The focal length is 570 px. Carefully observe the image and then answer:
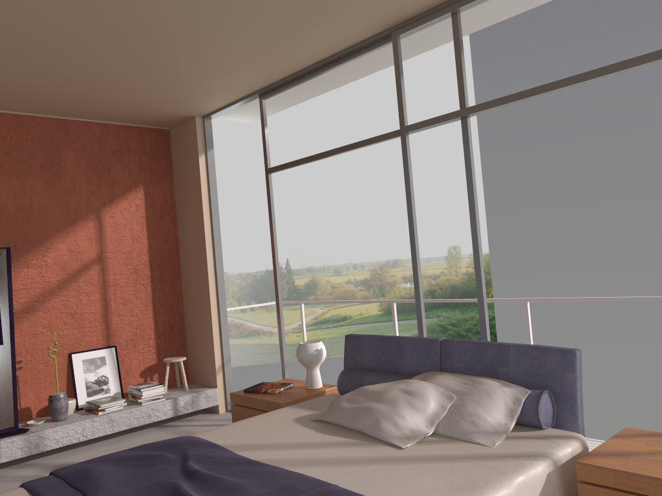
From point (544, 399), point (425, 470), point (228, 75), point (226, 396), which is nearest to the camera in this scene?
point (425, 470)

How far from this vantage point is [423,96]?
23509mm

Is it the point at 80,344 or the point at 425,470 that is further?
the point at 80,344

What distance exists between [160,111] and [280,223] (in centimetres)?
1721

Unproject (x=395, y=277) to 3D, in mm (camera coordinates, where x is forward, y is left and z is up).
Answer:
(23212, -2631, -1191)

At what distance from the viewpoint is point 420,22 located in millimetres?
4010

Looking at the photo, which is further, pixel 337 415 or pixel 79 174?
pixel 79 174

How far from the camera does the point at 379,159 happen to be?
76.5 ft

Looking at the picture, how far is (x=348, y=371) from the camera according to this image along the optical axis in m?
3.86

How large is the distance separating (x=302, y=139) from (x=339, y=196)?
8.98ft

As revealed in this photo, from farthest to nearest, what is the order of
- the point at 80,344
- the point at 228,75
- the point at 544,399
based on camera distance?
the point at 80,344
the point at 228,75
the point at 544,399

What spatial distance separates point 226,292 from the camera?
74.8ft

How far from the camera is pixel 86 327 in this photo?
5.72 m

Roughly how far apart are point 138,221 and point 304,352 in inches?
116

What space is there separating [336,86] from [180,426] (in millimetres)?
3647

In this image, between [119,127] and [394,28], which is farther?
[119,127]

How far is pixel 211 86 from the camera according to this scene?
5163 millimetres

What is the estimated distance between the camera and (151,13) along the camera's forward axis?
12.0 ft

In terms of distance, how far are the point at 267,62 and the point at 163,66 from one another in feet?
2.72

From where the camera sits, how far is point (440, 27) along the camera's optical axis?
4.27 metres

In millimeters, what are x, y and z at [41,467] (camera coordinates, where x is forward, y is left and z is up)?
(4724, 2384, -1814)

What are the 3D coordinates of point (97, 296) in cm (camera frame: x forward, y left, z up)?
(582, 237, -50)

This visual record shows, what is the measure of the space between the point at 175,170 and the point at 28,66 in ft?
7.37
